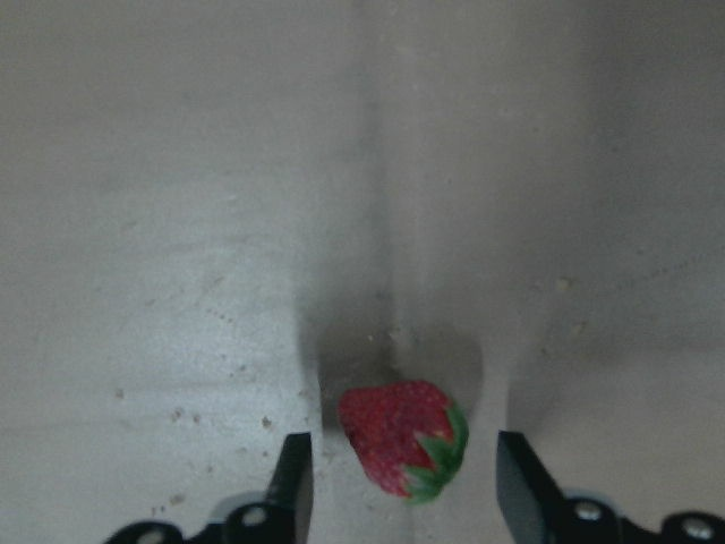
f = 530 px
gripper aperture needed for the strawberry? about 3.2 centimetres
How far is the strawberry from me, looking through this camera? about 14.7 centimetres
